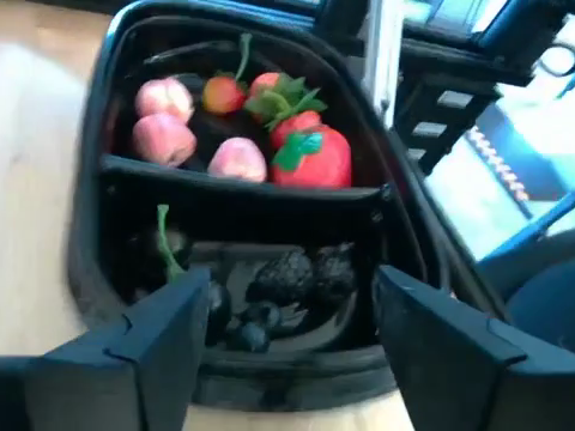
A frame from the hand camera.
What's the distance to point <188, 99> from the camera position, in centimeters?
23 centimeters

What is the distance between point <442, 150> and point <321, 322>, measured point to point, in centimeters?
42 centimeters

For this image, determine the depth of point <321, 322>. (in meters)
0.18 meters

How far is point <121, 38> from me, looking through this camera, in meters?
0.20 meters

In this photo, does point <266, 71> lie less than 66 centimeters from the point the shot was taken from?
yes

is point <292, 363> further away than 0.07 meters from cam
yes

